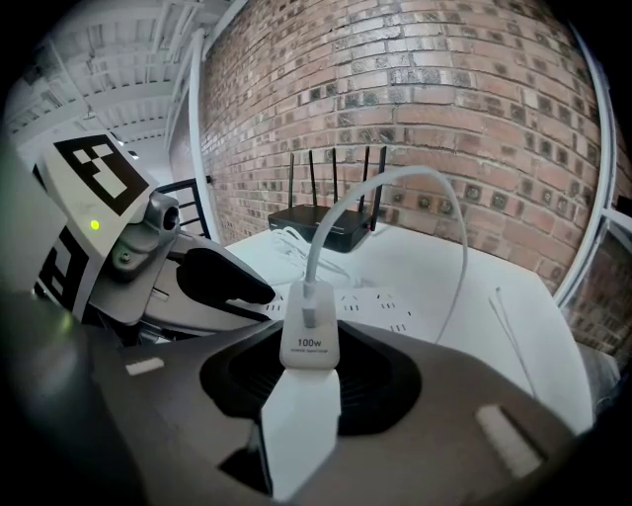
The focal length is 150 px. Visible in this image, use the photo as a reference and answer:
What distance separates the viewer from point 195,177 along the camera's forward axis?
1.133 metres

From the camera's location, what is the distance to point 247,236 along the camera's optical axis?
1.140 metres

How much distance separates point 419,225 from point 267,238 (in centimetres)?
43.4

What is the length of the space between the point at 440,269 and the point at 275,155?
0.750 meters

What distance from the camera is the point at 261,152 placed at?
668 millimetres

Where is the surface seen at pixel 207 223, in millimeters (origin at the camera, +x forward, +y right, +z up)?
(1260, -1042, 250)

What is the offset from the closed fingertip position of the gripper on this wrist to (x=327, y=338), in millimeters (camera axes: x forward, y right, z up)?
(-29, 14, 2)

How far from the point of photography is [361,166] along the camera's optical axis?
42.3 centimetres

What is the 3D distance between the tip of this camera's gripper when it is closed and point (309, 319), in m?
0.028

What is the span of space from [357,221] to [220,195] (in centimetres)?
138.9

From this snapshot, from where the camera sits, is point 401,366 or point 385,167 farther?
point 385,167

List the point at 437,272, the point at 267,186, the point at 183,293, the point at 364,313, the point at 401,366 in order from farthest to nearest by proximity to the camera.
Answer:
the point at 267,186
the point at 437,272
the point at 364,313
the point at 183,293
the point at 401,366

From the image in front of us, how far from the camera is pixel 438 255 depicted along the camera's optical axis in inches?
11.02

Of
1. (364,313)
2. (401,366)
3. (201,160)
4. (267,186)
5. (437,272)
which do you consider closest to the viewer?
(401,366)

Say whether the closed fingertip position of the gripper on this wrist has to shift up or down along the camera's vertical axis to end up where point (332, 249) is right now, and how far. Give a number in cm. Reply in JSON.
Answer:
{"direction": "up", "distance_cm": 5.3}

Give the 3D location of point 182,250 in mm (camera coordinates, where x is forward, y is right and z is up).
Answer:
(98, -108, -1)

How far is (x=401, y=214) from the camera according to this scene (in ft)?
1.345

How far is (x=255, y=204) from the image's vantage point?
0.881 meters

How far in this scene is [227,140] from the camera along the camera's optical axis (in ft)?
2.709

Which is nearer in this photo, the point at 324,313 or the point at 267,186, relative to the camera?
the point at 324,313

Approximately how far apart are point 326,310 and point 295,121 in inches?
26.73

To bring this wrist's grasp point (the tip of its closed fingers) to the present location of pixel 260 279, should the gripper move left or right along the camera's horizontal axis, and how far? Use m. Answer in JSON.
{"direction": "left", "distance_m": 0.052}

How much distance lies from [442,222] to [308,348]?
46.7 centimetres

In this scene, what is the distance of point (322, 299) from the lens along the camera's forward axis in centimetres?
9.8

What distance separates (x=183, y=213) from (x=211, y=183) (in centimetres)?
42.2

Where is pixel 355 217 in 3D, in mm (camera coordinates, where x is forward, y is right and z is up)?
(360, 100, 79)

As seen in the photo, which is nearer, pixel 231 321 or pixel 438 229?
pixel 231 321
